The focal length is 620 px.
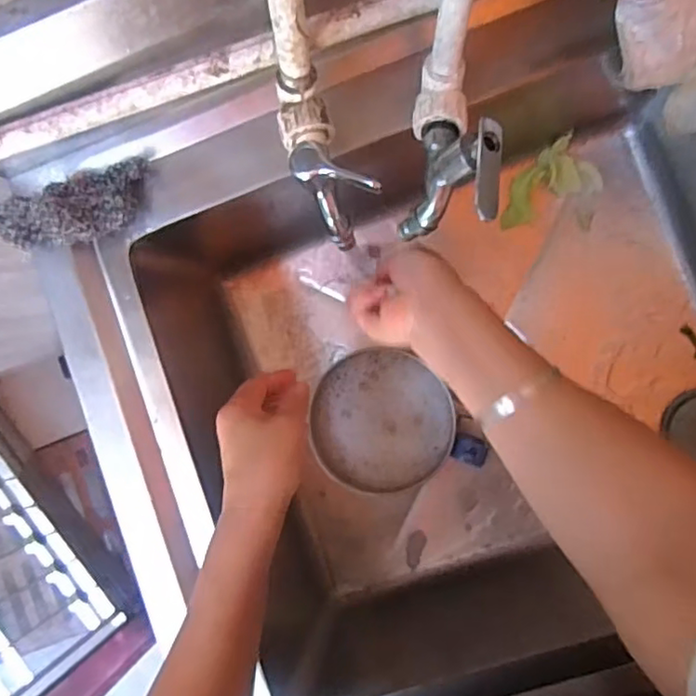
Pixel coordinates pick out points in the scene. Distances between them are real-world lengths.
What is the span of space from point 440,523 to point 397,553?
5.9cm

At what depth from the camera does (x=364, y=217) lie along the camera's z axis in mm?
706

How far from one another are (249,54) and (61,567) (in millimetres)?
1123

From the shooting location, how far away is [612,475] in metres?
0.33

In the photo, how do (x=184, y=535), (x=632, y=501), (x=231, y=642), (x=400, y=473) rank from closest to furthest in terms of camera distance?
1. (x=632, y=501)
2. (x=231, y=642)
3. (x=184, y=535)
4. (x=400, y=473)

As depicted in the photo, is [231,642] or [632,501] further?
[231,642]

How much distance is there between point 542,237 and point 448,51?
31.7cm

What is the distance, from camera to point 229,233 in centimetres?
69.6

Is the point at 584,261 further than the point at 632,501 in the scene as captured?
Yes

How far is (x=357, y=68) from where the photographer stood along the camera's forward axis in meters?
0.47

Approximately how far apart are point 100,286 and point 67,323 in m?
0.04

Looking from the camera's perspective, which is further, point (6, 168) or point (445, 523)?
point (445, 523)

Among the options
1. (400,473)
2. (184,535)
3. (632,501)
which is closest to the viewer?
(632,501)

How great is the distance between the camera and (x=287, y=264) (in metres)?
0.72

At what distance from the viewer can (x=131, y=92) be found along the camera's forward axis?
42.2 centimetres

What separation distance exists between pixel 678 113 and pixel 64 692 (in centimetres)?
140.1

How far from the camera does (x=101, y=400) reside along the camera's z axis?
508mm

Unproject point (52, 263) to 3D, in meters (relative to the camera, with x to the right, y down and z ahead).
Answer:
(-0.243, -0.070, 0.510)

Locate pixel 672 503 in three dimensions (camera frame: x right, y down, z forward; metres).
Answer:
(0.165, 0.079, 0.313)

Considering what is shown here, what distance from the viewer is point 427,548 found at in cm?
69.9

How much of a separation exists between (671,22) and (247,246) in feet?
1.51

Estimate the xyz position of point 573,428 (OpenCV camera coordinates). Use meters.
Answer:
(0.130, 0.046, 0.353)

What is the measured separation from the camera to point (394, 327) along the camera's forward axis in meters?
0.46
